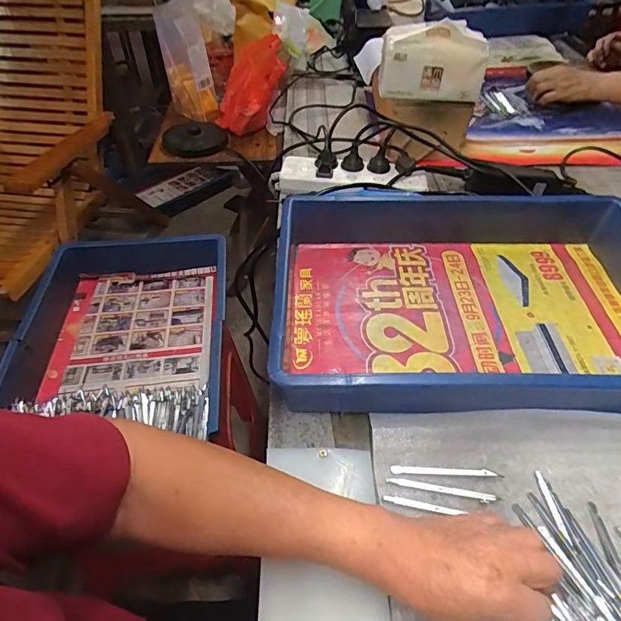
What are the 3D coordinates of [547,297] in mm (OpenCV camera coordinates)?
(282, -15, 518)

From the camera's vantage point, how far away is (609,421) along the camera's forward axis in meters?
0.416

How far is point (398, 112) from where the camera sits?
26.77 inches

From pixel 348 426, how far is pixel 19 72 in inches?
48.55

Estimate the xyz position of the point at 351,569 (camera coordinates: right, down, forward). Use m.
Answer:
(0.027, 0.171, 0.287)

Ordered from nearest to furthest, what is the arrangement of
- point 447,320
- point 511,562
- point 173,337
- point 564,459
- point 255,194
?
point 511,562, point 564,459, point 447,320, point 173,337, point 255,194

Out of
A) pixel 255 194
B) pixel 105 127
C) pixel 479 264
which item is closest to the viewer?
pixel 479 264

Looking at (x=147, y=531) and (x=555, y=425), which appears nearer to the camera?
(x=147, y=531)

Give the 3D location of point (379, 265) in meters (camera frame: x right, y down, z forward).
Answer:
(0.088, -0.058, 0.559)

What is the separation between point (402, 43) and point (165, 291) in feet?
1.743

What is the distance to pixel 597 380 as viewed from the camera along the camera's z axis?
36.6cm

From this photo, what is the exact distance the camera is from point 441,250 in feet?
1.889

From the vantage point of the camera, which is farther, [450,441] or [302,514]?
[450,441]

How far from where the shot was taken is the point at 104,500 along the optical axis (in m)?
0.256

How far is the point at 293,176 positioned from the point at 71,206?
2.538 feet

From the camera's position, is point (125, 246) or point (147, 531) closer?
point (147, 531)

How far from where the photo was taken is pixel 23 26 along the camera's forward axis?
36.45 inches

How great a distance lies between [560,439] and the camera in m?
0.404

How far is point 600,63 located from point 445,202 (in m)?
0.715

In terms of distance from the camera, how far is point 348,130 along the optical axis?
0.742 meters

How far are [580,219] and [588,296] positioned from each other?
10.6cm

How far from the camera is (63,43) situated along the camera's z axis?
0.990m

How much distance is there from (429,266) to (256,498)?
37.3cm
